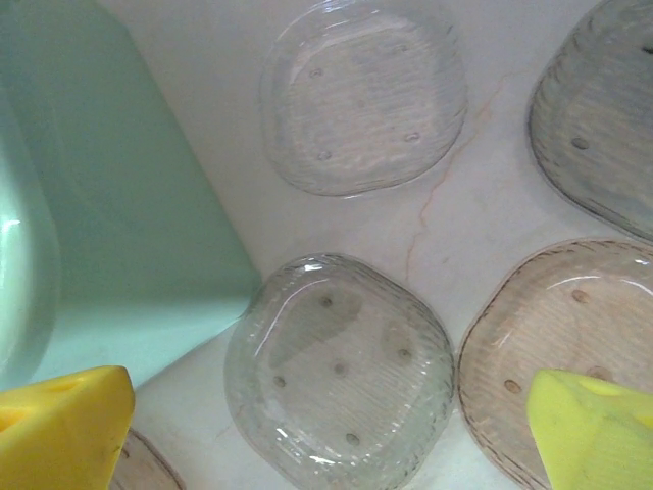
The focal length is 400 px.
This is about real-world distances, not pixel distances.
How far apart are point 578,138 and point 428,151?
0.287 feet

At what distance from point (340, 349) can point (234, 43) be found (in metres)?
0.26

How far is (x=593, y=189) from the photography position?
23.1 centimetres

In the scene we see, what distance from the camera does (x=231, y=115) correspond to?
32.1 centimetres

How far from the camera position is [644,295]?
8.27 inches

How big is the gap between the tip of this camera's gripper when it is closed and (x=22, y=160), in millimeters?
112

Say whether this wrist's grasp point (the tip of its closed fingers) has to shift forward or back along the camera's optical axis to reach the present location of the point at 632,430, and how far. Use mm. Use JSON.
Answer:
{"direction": "back", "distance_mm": 29}

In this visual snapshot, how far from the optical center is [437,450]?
24.4 cm

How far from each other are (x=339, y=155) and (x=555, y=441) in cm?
23.2

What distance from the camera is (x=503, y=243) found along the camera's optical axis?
0.25 meters

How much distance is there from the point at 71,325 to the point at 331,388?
0.583ft

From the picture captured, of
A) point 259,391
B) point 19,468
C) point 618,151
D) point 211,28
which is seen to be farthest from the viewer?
point 211,28

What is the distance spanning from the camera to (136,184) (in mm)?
212

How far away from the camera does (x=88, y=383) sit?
8.1cm

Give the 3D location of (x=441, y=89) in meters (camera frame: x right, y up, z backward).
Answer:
(0.079, 0.105, -0.269)

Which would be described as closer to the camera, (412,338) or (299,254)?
(412,338)

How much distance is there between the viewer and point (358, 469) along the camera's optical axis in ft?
0.85

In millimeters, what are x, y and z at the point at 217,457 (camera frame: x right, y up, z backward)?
(-78, -156, -291)

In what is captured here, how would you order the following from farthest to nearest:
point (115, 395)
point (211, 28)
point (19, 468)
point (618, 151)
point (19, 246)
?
1. point (211, 28)
2. point (618, 151)
3. point (19, 246)
4. point (115, 395)
5. point (19, 468)

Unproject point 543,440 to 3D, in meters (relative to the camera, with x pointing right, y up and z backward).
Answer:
(0.049, -0.044, -0.089)

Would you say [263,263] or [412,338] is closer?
[412,338]

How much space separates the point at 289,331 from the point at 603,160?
224 millimetres

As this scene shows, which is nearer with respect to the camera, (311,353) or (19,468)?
(19,468)

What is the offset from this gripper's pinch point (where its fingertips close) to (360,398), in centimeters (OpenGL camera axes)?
(2.2, -6.7, -16.9)

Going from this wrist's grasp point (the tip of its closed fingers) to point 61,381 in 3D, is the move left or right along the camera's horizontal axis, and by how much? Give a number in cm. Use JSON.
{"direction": "left", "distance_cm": 5.7}

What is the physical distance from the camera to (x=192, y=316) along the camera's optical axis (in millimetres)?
216

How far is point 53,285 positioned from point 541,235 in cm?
24.3
